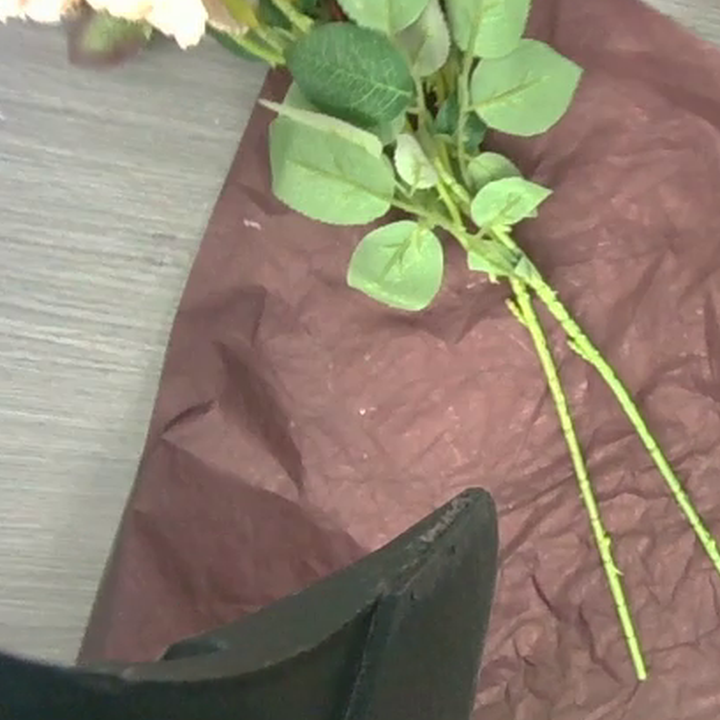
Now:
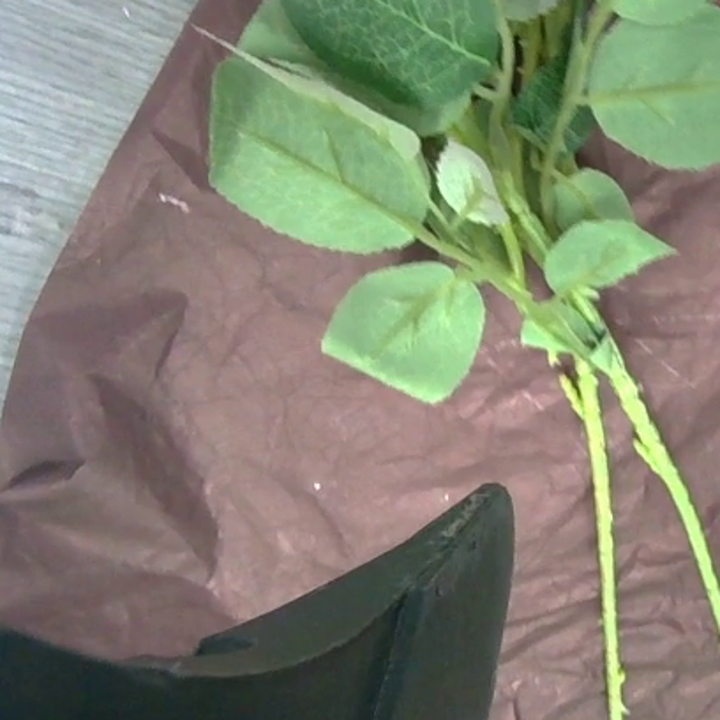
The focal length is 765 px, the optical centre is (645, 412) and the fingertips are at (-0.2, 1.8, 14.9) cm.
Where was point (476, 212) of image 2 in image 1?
[421, 181]
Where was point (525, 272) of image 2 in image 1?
[463, 224]
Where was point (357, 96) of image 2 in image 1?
[344, 124]
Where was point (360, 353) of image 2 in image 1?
[370, 281]
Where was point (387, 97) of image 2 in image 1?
[361, 124]
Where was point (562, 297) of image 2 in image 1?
[487, 233]
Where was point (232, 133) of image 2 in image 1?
[282, 161]
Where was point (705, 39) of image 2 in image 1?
[527, 57]
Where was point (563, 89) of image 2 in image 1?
[458, 104]
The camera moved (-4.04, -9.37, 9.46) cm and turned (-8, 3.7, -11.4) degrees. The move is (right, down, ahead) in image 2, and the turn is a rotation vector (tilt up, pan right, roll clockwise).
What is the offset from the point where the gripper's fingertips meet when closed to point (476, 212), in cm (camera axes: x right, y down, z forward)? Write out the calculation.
In image 1: (421, 181)
Lens distortion: small
Without the rotation = (421, 181) rotated by (8, -3.7, 11.4) degrees = (417, 4)
Disparity in y = 4 - 212 = -208 px
Pixels from centre = 4 - 412 = -408 px
Depth = (focal length × move down - pixels from centre × move ahead) / disparity = (765 × (-9.37) - (-408) × 9.46) / (-208) = (-7168.05 - (-3859.68)) / (-208) = -3308.37 / (-208) = 15.9 cm
Right of the camera = (x - centre x) × depth / focal length = (476 - 645) × 15.9 / 765 = -3.5 cm
Down from the camera = (y - centre y) × depth / focal length = (212 - 412) × 15.9 / 765 = -4.2 cm
Offset = (right, down, depth) - fingertips = (-3.5, -4.2, 15.9) - (-0.2, 1.8, 14.9) = (-3.3, -6.0, 1.0) cm
Is that point where the fingertips would close? no
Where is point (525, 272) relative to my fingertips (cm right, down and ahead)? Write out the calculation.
In image 1: (463, 224)
Lens distortion: small
Without the rotation = (463, 224) rotated by (8, -3.7, 11.4) degrees = (455, 62)
Disparity in y = 62 - 272 = -210 px
Pixels from centre = 62 - 412 = -350 px
Depth = (focal length × move down - pixels from centre × move ahead) / disparity = (765 × (-9.37) - (-350) × 9.46) / (-210) = (-7168.05 - (-3311)) / (-210) = -3857.05 / (-210) = 18.4 cm
Right of the camera = (x - centre x) × depth / focal length = (525 - 645) × 18.4 / 765 = -2.9 cm
Down from the camera = (y - centre y) × depth / focal length = (272 - 412) × 18.4 / 765 = -3.4 cm
Offset = (right, down, depth) - fingertips = (-2.9, -3.4, 18.4) - (-0.2, 1.8, 14.9) = (-2.7, -5.2, 3.5) cm
Is that point where the fingertips would close? no
